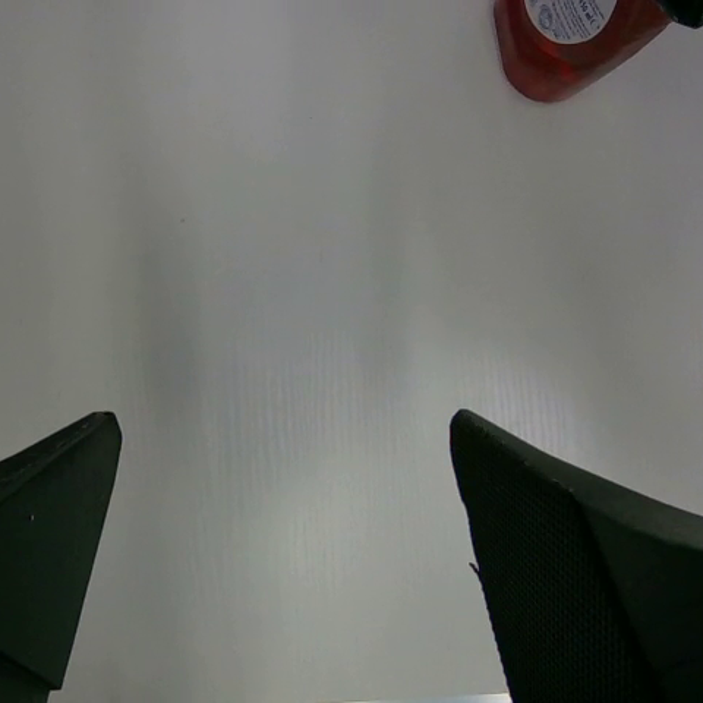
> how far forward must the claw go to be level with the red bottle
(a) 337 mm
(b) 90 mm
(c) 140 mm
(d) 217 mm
(d)
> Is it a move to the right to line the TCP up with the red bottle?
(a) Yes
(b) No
(a)
